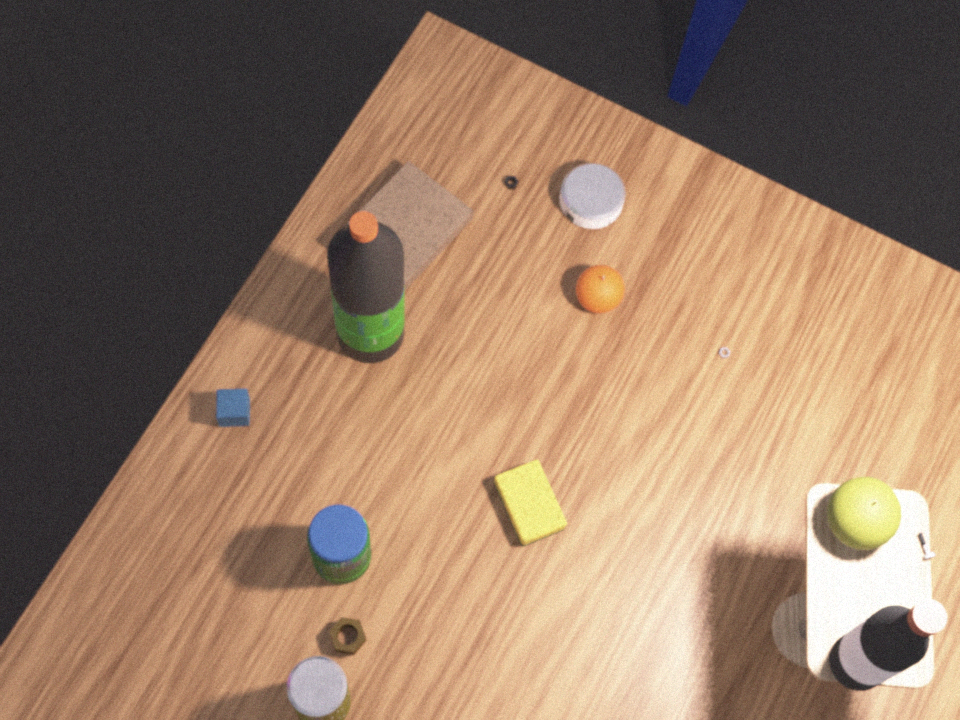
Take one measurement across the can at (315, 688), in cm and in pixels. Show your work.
Physical size ≈ 6.7 cm
Endpoints: (287, 688), (348, 688)
Size in the image = 348 − 287 = 61 px
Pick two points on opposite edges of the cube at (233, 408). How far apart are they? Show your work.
Physical size ≈ 4.6 cm
Endpoints: (233, 389), (233, 426)
Size in the image = 426 − 389 = 37 px
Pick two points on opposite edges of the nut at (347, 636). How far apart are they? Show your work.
Physical size ≈ 4.6 cm
Endpoints: (341, 617), (354, 654)
Size in the image = √((354 − 341)² + (654 − 617)²) = 39 px
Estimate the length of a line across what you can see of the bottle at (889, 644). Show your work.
Physical size ≈ 5.8 cm
Endpoints: (872, 614), (904, 669)
Size in the image = √((904 − 872)² + (669 − 614)²) = 64 px
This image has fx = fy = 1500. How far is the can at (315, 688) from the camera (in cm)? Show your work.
Distance from the camera = focal length × physical size ÷ size in the image = 1500 × 6.7 ÷ 61 = 164.8 cm
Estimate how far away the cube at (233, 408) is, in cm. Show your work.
Distance from the camera = focal length × physical size ÷ size in the image = 1500 × 4.6 ÷ 37 = 186.5 cm
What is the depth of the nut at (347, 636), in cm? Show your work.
Distance from the camera = focal length × physical size ÷ size in the image = 1500 × 4.6 ÷ 39 = 176.9 cm
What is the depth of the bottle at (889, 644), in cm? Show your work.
Distance from the camera = focal length × physical size ÷ size in the image = 1500 × 5.8 ÷ 64 = 135.9 cm
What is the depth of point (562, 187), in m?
1.984
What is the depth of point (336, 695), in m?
1.643
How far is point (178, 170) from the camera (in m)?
3.066
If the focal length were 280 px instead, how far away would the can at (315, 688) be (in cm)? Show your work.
Distance from the camera = focal length × physical size ÷ size in the image = 280 × 6.7 ÷ 61 = 30.8 cm
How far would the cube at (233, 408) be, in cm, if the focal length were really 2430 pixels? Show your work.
Distance from the camera = focal length × physical size ÷ size in the image = 2430 × 4.6 ÷ 37 = 302.1 cm
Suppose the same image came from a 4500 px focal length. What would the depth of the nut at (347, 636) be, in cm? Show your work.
Distance from the camera = focal length × physical size ÷ size in the image = 4500 × 4.6 ÷ 39 = 530.8 cm
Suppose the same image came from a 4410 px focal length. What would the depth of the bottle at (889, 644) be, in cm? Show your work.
Distance from the camera = focal length × physical size ÷ size in the image = 4410 × 5.8 ÷ 64 = 399.7 cm
